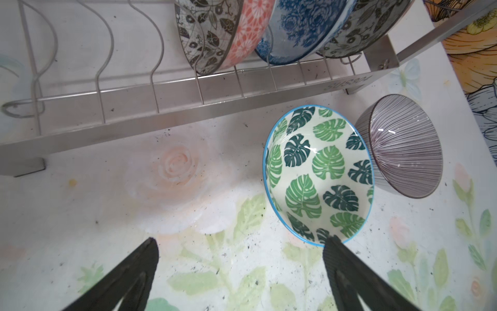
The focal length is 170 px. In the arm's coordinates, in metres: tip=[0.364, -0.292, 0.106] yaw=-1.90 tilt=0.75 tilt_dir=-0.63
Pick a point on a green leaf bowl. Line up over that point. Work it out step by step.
Green leaf bowl: at (320, 172)
Going straight down, the gripper lands at: (216, 225)
Offset right in the picture ≈ 0.121 m
Offset up in the picture ≈ 0.053 m
Picture right, in the arm's axes = (cos(yaw), sin(yaw)) = (cos(-1.90), sin(-1.90)) = (-0.323, -0.946)
Picture up, in the arm's axes = (-sin(yaw), cos(yaw)) = (0.946, -0.323)
Move = offset right × picture right + offset up × picture up = 0.121 × (-0.323, -0.946) + 0.053 × (0.946, -0.323) = (0.011, -0.132) m
Goal = tip + move = (0.364, -0.292) + (0.011, -0.132) = (0.375, -0.424) m
Distance to move = √(0.011² + (-0.132)²) = 0.132 m
Lined up to begin with (within 0.02 m)? 0.132 ≥ 0.02, so no
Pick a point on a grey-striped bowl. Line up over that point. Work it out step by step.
Grey-striped bowl: at (406, 145)
Going straight down, the gripper lands at: (216, 225)
Offset right in the picture ≈ 0.243 m
Offset up in the picture ≈ 0.087 m
Picture right, in the arm's axes = (cos(yaw), sin(yaw)) = (cos(-1.90), sin(-1.90)) = (-0.323, -0.946)
Picture up, in the arm's axes = (-sin(yaw), cos(yaw)) = (0.946, -0.323)
Move = offset right × picture right + offset up × picture up = 0.243 × (-0.323, -0.946) + 0.087 × (0.946, -0.323) = (0.004, -0.258) m
Goal = tip + move = (0.364, -0.292) + (0.004, -0.258) = (0.368, -0.550) m
Distance to move = √(0.004² + (-0.258)²) = 0.258 m
Lined up to begin with (within 0.02 m)? 0.258 ≥ 0.02, so no
